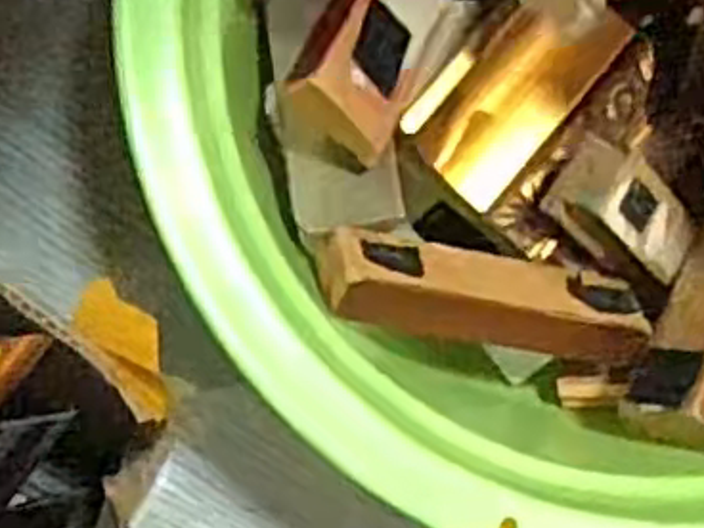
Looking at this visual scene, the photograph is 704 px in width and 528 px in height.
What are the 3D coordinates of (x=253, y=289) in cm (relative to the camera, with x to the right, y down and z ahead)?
(-3.4, 0.9, 41.8)

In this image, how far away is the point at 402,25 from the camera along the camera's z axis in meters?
0.47

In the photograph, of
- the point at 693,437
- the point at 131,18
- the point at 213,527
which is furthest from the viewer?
the point at 213,527

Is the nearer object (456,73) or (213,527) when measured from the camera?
(456,73)

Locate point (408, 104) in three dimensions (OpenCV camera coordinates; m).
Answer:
(0.022, -0.062, 0.468)

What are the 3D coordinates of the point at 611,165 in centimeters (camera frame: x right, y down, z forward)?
(9.7, -3.7, 44.9)

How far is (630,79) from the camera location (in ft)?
1.64

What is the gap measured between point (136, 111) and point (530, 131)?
0.550 feet

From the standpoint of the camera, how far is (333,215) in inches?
18.32

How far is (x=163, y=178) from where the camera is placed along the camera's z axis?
41.1 centimetres

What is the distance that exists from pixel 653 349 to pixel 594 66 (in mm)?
119

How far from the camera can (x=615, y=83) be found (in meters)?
0.50

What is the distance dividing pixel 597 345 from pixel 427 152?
11.1 centimetres

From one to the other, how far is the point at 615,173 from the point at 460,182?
65 mm

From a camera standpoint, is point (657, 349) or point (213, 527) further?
point (213, 527)

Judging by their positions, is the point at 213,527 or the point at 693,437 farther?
the point at 213,527

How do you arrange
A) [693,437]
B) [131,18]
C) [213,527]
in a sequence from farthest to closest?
[213,527] → [693,437] → [131,18]

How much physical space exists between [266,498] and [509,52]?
243mm

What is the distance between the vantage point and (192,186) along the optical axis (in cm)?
41.5

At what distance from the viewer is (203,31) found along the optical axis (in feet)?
1.43

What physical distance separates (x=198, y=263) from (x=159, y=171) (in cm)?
3.4

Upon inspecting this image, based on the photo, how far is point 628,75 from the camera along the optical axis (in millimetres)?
501

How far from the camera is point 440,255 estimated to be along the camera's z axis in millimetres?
477
